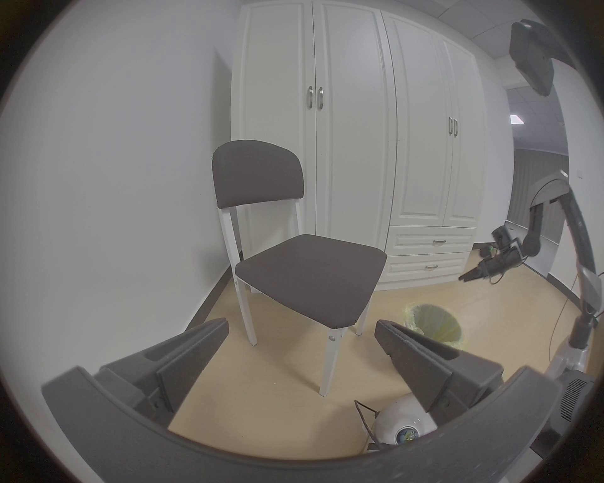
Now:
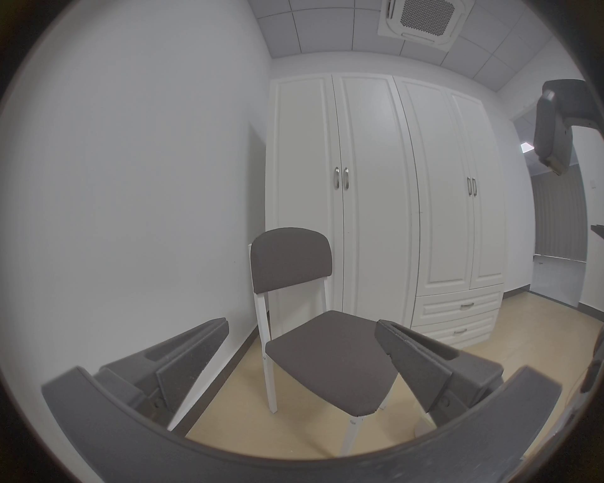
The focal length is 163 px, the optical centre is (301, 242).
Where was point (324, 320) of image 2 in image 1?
[297, 242]
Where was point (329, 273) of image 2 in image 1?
[301, 195]
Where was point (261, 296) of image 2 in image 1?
[227, 212]
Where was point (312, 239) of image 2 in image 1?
[282, 155]
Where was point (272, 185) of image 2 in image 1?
[239, 106]
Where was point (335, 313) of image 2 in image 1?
[308, 236]
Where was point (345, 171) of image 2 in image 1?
[320, 91]
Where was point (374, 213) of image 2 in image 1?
[349, 135]
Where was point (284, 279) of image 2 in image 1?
[251, 193]
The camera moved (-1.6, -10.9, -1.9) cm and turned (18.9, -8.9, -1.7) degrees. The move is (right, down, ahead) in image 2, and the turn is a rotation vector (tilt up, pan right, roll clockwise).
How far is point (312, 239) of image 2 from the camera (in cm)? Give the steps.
Match in image 1: (282, 155)
Lens distortion: too large to triangulate
Depth ≈ 65.5 cm
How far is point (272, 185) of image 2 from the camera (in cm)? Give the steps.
Match in image 1: (239, 106)
Lens distortion: too large to triangulate
Depth ≈ 81.6 cm
